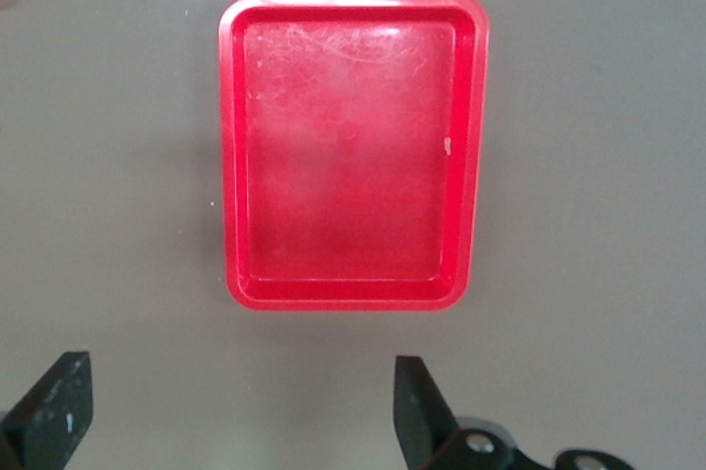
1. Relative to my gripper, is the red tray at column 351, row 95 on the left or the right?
Right.
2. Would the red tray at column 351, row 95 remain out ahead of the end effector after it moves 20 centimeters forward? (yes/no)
Yes.
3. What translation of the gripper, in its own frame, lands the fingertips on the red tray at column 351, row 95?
8.7 centimeters right, then 10.2 centimeters up, then 39.4 centimeters forward.
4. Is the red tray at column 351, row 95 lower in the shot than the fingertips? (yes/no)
No.
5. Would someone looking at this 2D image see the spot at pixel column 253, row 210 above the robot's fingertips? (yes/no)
Yes.
